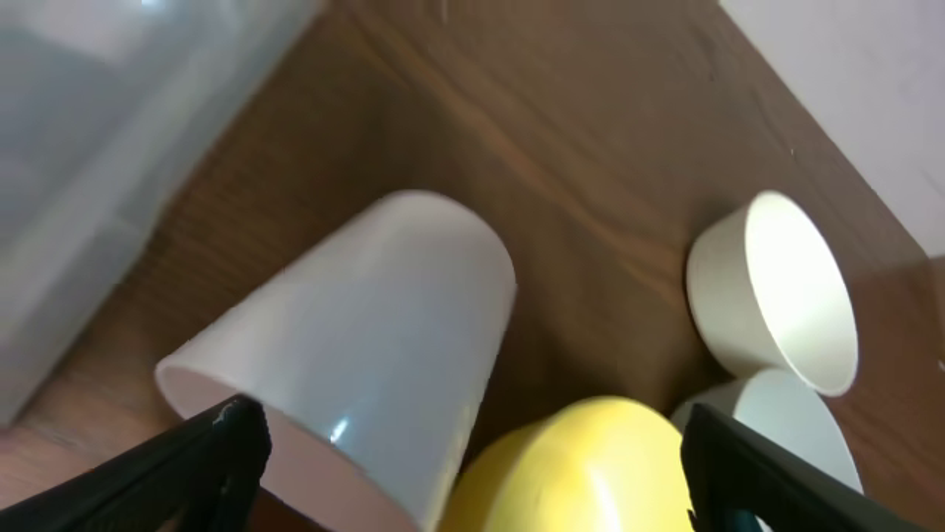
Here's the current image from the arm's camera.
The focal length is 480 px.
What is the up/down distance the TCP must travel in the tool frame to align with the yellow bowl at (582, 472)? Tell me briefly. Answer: A correction of 95 millimeters down.
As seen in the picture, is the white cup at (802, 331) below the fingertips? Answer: Nope.
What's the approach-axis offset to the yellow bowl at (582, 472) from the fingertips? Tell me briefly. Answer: 78 millimeters from the fingertips.
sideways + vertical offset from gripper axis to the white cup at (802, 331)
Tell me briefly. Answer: It's 218 millimeters right and 98 millimeters down.
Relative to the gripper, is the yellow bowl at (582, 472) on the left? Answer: nope
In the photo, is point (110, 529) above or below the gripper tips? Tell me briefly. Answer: In the photo, point (110, 529) is below the gripper tips.
